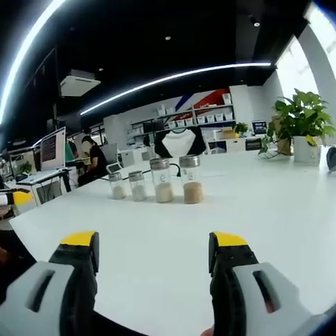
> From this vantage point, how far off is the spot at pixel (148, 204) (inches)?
roughly 16.5 in
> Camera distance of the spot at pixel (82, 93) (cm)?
roughly 293.7 cm
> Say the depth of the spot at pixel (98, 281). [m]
roughly 0.149 m
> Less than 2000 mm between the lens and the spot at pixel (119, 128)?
nope
